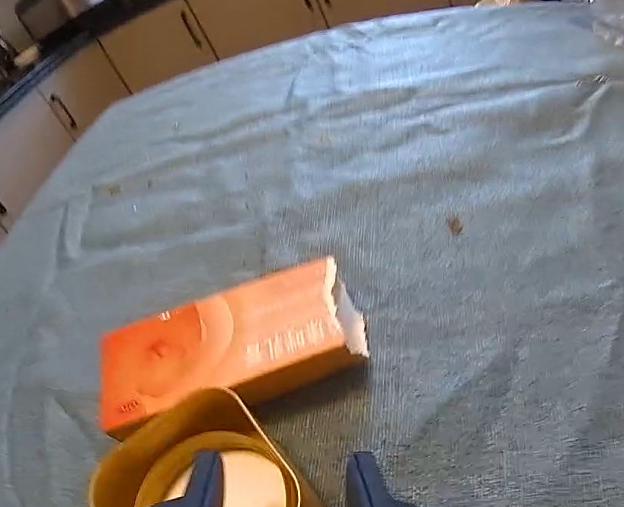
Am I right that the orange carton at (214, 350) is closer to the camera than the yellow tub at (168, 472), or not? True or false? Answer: false
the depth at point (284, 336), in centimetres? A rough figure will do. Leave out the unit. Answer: 16
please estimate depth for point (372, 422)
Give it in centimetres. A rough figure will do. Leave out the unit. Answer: 15
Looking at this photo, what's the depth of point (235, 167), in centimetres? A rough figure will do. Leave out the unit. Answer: 31
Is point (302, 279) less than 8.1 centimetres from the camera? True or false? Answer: false
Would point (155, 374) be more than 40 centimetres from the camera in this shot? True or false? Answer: false
